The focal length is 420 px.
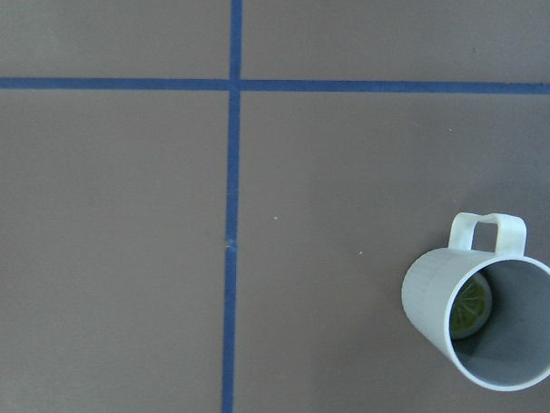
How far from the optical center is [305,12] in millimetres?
360

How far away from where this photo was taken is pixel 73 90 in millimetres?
354

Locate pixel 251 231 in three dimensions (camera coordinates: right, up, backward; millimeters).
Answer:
(-19, -21, -356)

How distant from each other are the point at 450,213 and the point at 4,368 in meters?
0.396

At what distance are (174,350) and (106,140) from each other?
0.607 ft

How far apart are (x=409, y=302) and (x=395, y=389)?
0.271 feet

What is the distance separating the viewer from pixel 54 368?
35.0 centimetres

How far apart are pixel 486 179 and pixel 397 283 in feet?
0.387

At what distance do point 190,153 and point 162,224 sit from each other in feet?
0.209

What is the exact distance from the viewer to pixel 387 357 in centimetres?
35.6

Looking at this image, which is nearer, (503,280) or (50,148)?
(503,280)

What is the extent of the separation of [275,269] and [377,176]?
0.117m

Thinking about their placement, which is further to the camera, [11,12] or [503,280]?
[11,12]

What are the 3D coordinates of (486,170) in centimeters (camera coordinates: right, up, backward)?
(18.1, 3.1, -36.1)

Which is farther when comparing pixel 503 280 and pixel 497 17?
pixel 497 17

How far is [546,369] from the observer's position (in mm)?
270

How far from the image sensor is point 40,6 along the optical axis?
0.355 m

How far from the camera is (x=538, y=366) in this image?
0.908ft

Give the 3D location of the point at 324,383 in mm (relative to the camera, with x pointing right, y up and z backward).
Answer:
(42, -149, -354)

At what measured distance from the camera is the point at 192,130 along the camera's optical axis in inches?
14.01

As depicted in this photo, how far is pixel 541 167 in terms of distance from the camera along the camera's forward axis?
0.361 meters
